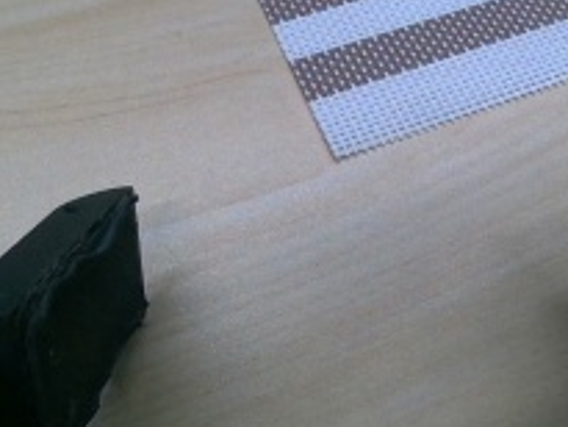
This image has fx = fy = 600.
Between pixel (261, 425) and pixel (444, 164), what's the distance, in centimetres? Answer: 5.9 cm
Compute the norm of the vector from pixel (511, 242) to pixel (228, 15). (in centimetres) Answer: 7.9 cm
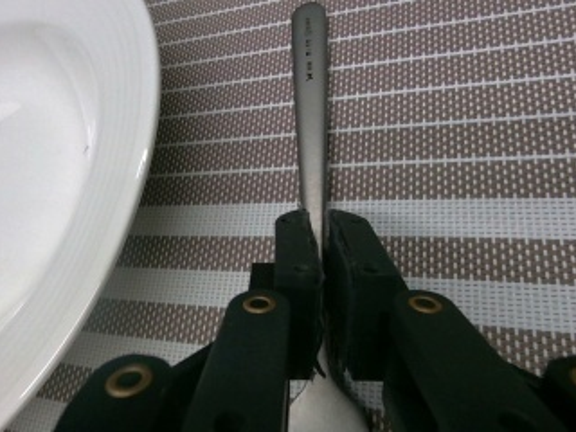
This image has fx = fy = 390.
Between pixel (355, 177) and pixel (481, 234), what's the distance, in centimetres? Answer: 3.9 cm
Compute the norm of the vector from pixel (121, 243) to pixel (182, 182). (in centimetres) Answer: 4.9 cm
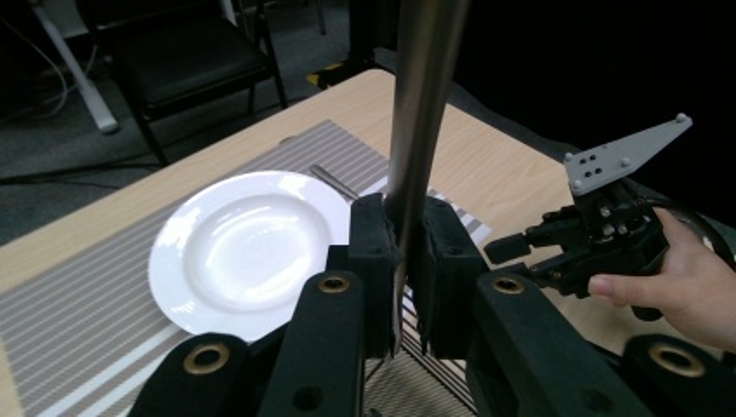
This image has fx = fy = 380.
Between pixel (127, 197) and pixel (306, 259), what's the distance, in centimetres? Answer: 25.7 cm
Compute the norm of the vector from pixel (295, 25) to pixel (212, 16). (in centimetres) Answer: 98.5 cm
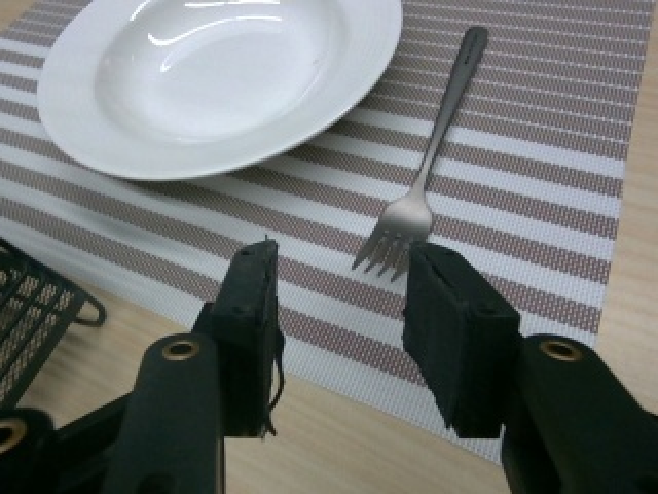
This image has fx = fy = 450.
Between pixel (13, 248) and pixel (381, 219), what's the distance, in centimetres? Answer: 15.0 cm
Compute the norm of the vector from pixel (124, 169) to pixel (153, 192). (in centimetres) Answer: 3.7 cm
